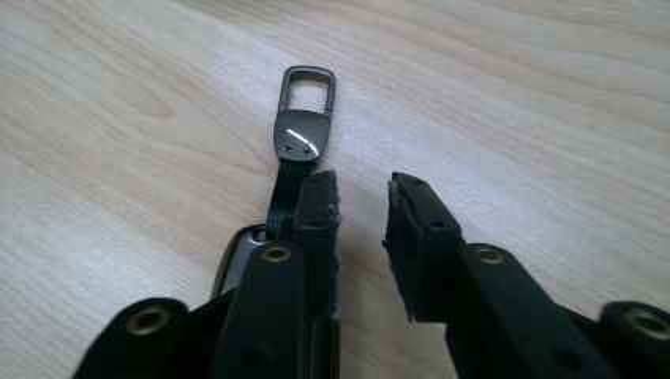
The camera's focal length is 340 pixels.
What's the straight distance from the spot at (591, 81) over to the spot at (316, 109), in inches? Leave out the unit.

4.7

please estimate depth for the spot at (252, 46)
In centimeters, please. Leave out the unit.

14.6

